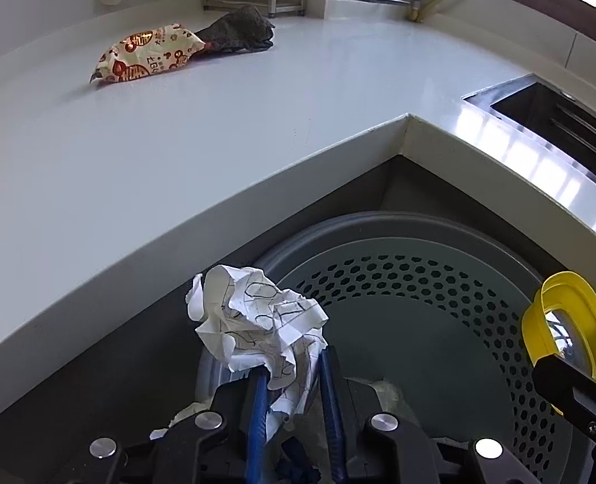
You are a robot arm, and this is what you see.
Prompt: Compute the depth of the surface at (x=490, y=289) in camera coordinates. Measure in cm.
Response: 25.4cm.

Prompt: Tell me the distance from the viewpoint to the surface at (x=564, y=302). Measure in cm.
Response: Close to 14.2cm.

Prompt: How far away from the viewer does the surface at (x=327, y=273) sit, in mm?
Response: Around 264mm.

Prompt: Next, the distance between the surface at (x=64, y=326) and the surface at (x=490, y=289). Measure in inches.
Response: Just about 11.5in.

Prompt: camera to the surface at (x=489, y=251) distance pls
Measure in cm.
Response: The surface at (x=489, y=251) sits about 24.1cm away.

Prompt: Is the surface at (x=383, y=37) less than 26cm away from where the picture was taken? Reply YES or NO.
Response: NO

